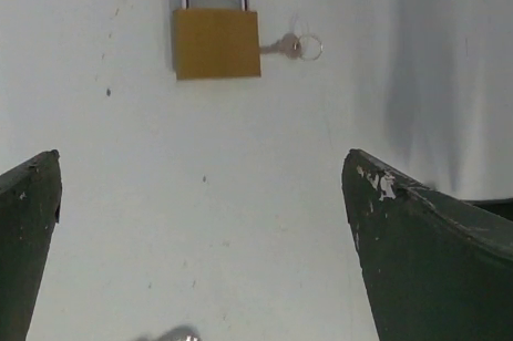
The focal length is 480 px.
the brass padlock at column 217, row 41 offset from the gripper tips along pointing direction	171 mm
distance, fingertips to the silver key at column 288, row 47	257 mm
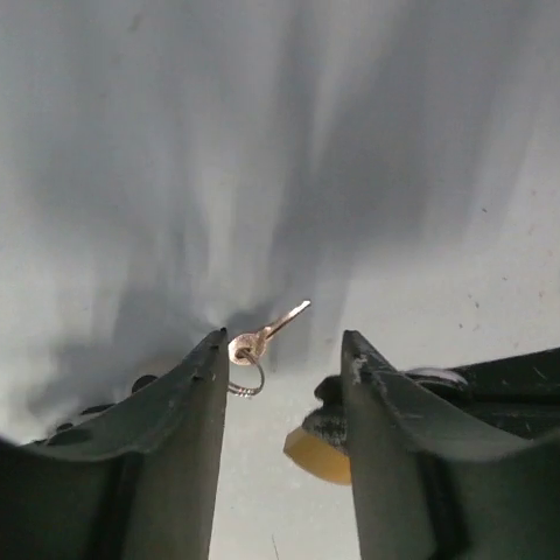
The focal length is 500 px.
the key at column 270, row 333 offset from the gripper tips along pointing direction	21 mm
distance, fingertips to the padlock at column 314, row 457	47 mm
